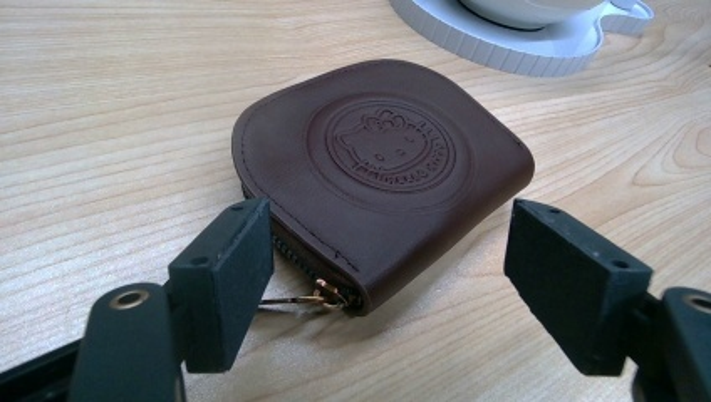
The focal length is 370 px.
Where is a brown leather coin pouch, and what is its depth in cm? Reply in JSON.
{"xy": [381, 161], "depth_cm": 13.2}
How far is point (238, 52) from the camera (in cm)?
19.9
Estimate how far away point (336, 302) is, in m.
0.110
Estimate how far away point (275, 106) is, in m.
0.137
